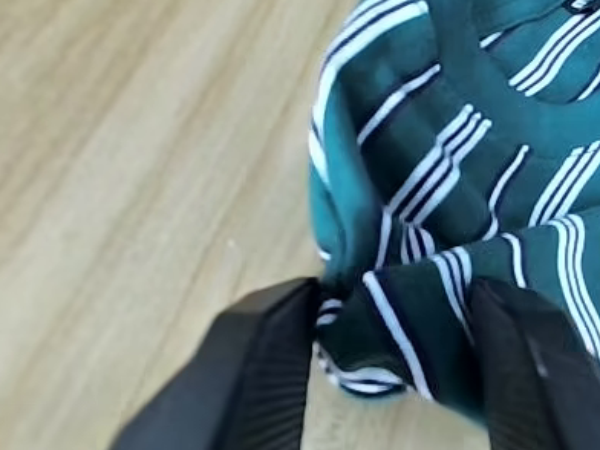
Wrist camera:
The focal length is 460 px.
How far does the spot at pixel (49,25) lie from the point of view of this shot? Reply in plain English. Roughly 12.6 cm.
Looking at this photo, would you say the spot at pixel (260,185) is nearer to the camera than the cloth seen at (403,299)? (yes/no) no
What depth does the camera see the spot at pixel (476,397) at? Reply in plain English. The depth is 8.8 cm.
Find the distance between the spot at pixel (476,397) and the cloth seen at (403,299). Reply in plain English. 2.5 cm
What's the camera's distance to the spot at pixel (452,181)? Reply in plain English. 12.8 cm.
